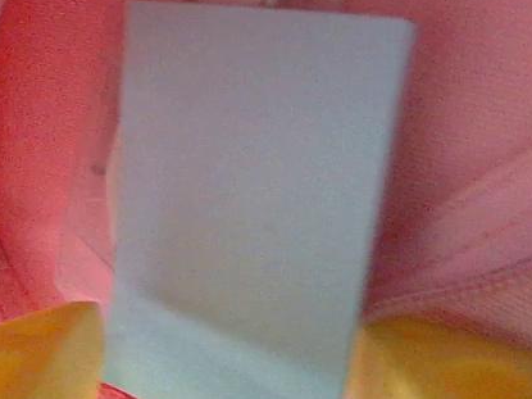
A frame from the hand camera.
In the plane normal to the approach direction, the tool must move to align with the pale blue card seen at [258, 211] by 0.5 centimeters to the right and 2.6 centimeters up.
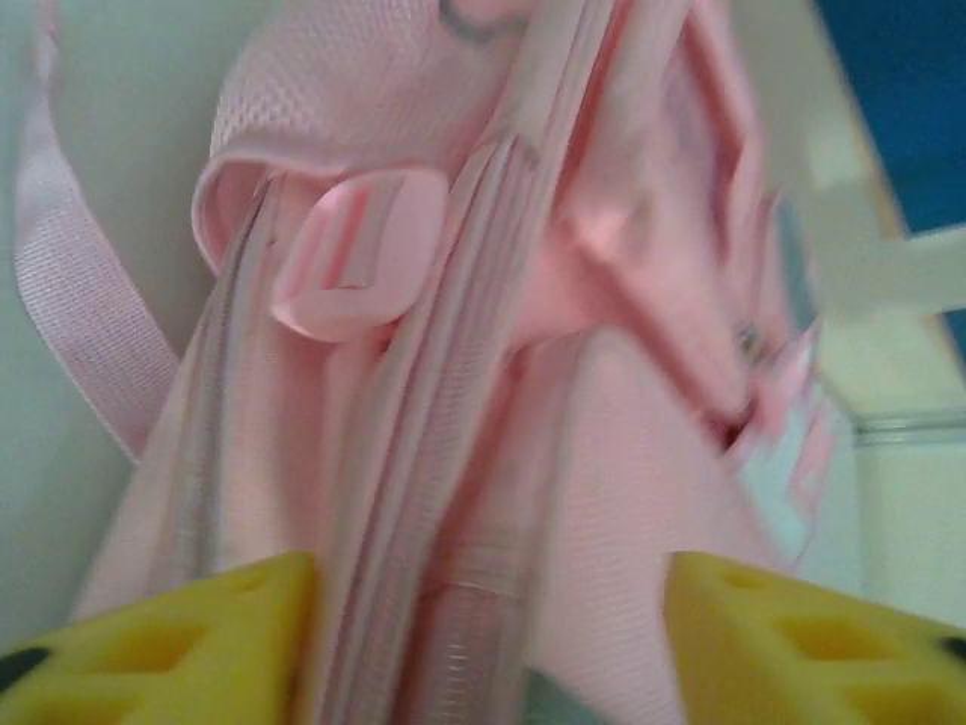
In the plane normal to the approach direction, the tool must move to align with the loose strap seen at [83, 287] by 11.0 centimeters to the left and 2.1 centimeters up.
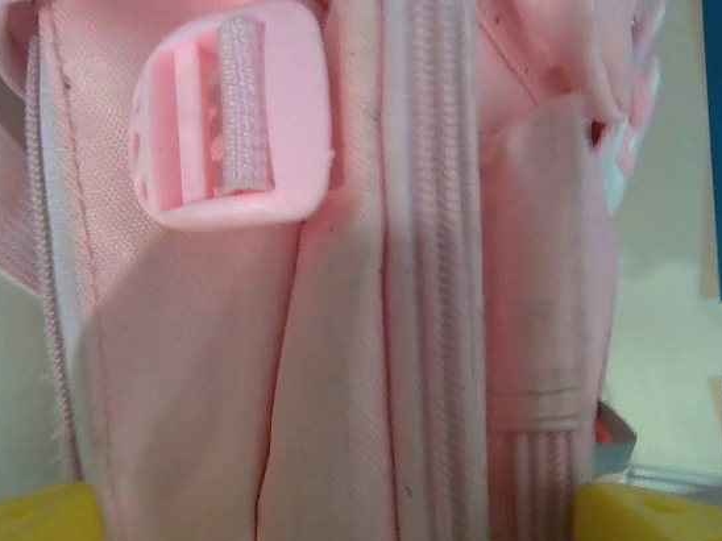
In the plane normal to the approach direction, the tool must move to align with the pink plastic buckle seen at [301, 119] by 0.6 centimeters to the left and 6.5 centimeters up.
